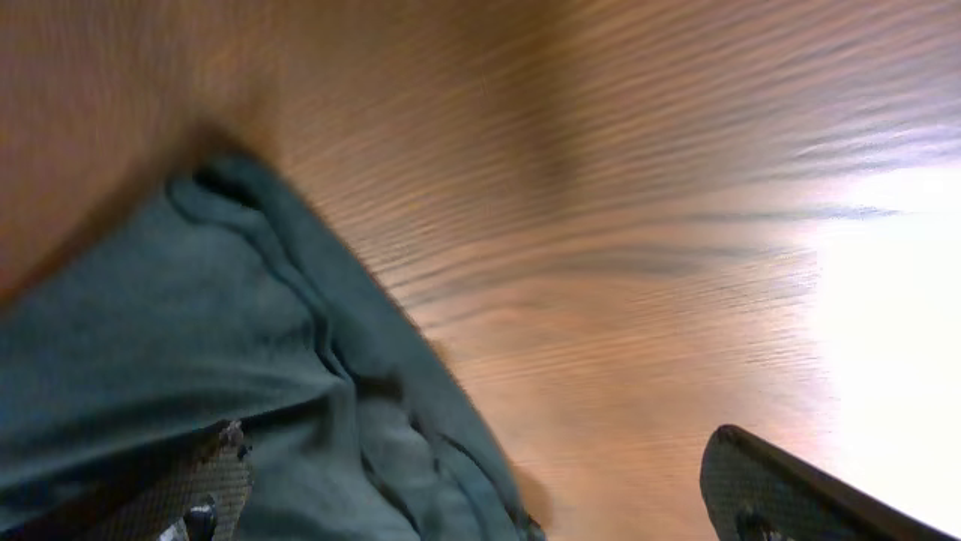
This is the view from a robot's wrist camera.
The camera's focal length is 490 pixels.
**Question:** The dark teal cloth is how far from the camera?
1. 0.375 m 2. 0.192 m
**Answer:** 2. 0.192 m

